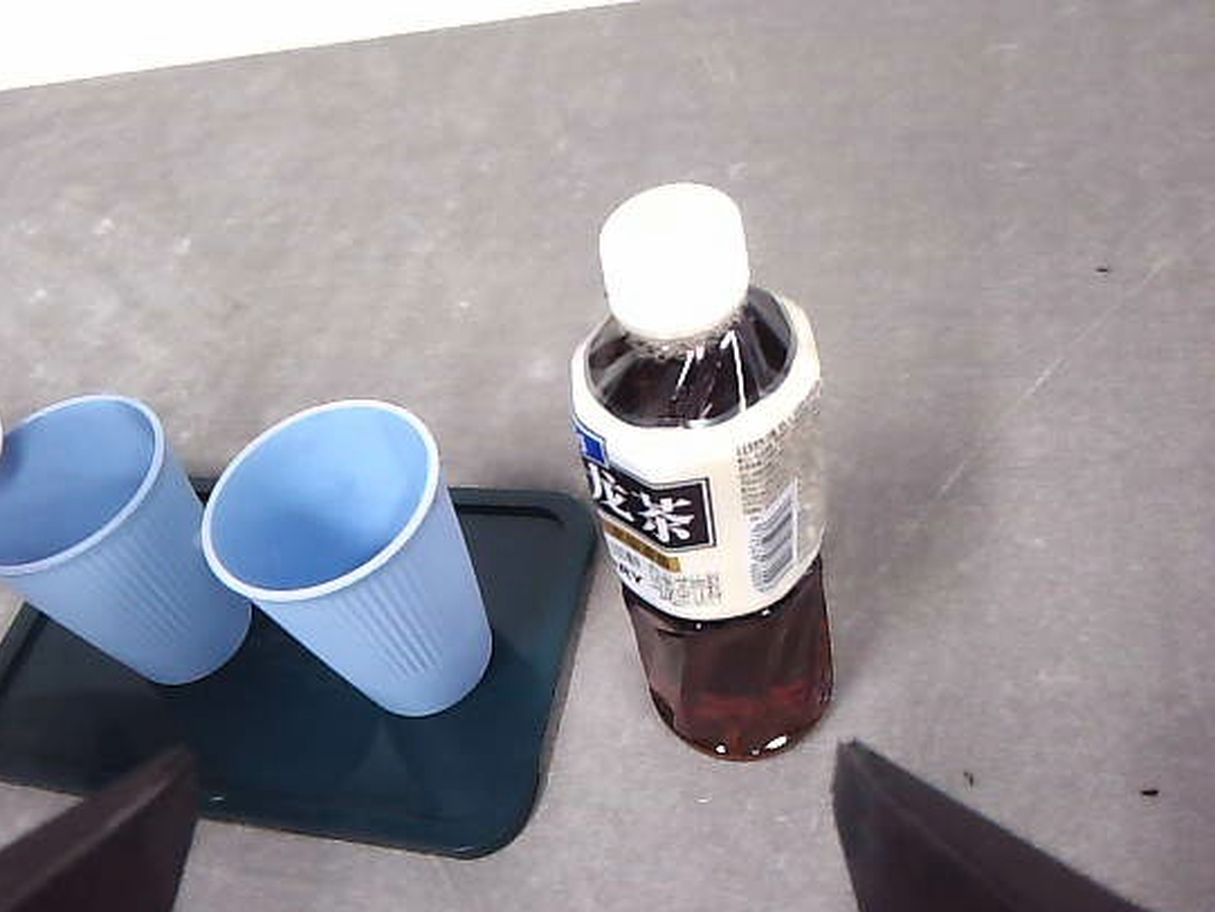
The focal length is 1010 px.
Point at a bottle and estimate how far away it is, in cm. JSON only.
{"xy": [699, 380], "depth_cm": 22.6}
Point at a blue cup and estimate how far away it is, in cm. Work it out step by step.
Position in the image: (99, 499)
Edges: (62, 622), (175, 457)
Size in pixels = sqrt((175 - 62)**2 + (622 - 457)**2) = 200 px
True size ~ 7.3 cm
Depth = focal length * true size / size in pixels = 1010 * 7.3 / 200 = 36.9 cm
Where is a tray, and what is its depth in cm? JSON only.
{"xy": [299, 753], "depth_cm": 39.8}
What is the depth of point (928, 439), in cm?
41.7
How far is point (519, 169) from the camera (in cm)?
59.9
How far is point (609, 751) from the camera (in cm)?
37.3
